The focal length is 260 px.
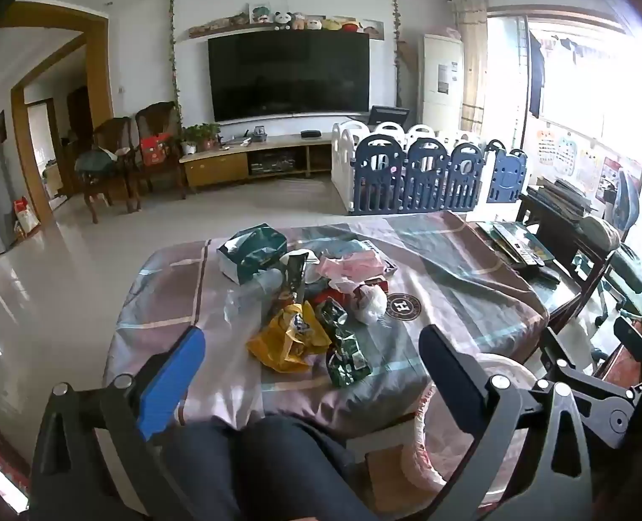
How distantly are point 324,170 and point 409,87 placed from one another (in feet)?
5.012

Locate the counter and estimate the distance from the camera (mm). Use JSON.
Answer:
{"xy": [469, 271], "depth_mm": 608}

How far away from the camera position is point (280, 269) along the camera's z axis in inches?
25.01

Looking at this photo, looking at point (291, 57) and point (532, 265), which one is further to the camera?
point (291, 57)

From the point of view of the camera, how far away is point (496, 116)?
211.2cm

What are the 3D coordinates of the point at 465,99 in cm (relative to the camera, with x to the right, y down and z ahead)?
(166.6, -181.0, 217.1)

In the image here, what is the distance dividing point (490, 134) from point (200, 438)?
343.0 cm

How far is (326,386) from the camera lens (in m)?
0.383

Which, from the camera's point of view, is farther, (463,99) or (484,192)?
(463,99)

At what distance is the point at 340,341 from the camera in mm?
383

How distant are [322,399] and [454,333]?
0.951 feet

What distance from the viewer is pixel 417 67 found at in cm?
227.0

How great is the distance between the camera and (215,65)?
1.890 m

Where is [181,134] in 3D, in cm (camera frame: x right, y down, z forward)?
(-135.5, -123.0, 205.2)

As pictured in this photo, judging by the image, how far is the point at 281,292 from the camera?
20.36 inches

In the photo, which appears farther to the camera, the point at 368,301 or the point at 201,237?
the point at 201,237

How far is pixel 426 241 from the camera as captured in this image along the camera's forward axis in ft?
2.383

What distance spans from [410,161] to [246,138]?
5.377ft
